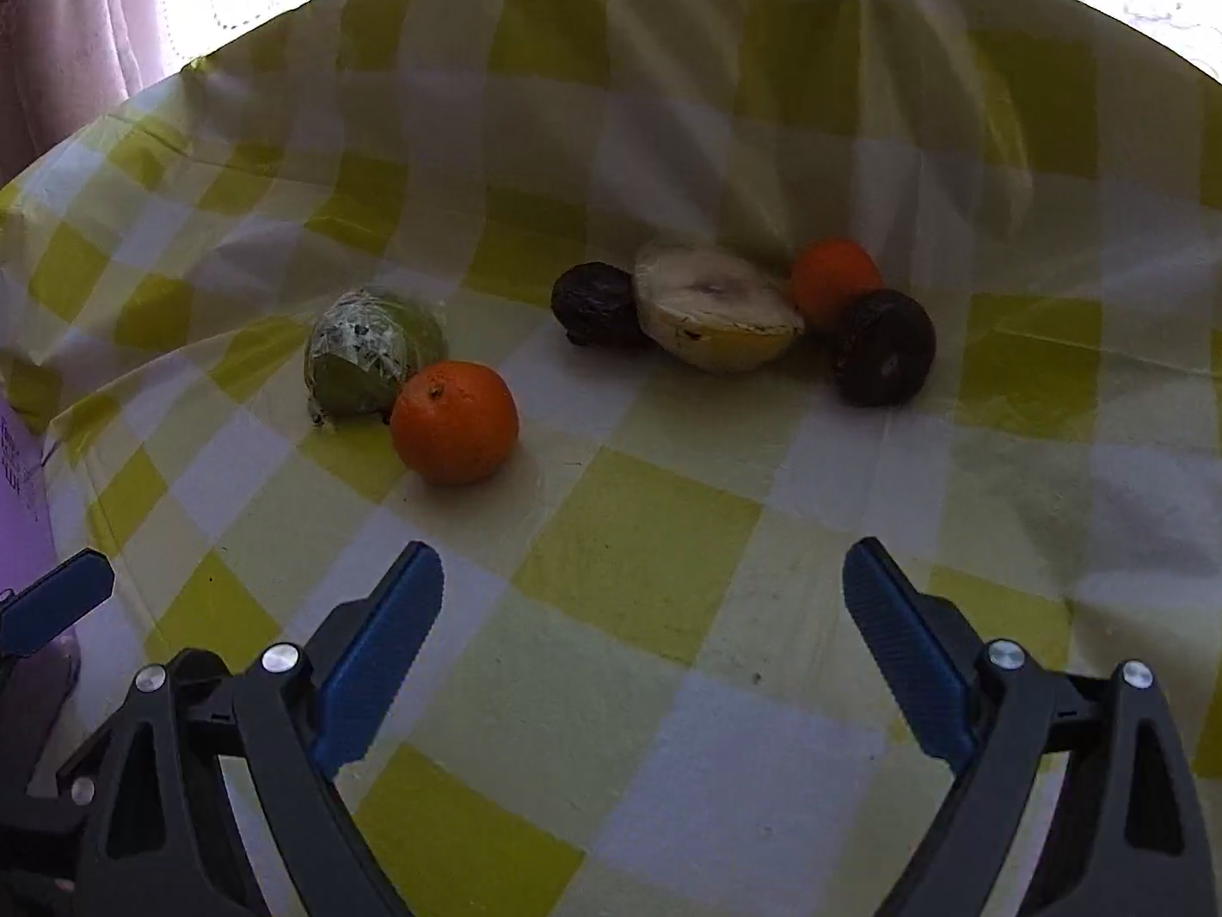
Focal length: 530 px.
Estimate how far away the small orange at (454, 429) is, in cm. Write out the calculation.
Real size ≈ 3.8 cm
Edge pixels: (454, 361), (454, 484)
Size in pixels = 484 - 361 = 123 px
Depth = focal length × real size / size in pixels = 530 × 3.8 / 123 = 16.4 cm
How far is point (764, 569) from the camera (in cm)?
14.4
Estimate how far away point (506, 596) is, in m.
0.141
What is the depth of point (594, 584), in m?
0.143
